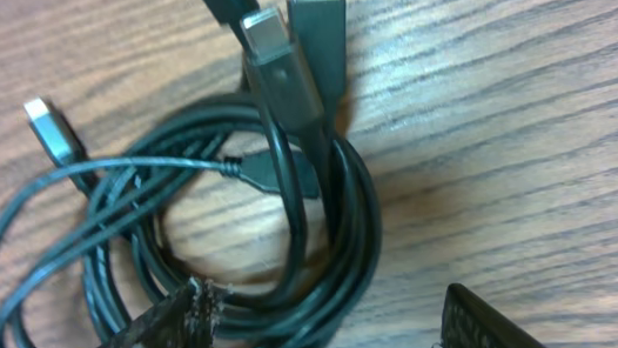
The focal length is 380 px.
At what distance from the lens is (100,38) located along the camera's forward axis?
16.3 cm

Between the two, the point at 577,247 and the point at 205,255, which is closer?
the point at 577,247

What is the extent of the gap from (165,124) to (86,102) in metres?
0.047

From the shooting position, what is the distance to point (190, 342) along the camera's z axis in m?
0.079

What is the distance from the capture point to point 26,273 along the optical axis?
6.83 inches

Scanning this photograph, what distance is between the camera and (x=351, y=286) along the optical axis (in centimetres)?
13.4

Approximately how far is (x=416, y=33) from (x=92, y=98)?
0.136 metres

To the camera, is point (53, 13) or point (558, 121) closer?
point (558, 121)

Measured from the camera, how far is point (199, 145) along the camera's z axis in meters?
0.147

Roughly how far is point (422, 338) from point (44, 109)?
181 mm

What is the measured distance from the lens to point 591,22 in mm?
127

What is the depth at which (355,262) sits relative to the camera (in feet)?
0.437

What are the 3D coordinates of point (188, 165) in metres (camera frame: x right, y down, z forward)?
(-0.045, -0.003, 0.146)

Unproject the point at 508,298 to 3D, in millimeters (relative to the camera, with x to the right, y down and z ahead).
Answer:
(73, 45, 135)

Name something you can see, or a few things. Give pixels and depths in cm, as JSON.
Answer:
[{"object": "table", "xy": [571, 128], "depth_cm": 12.9}]

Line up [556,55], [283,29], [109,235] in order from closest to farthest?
[283,29]
[556,55]
[109,235]

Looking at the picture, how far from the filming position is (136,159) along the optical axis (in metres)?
0.146

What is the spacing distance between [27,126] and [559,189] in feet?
0.713
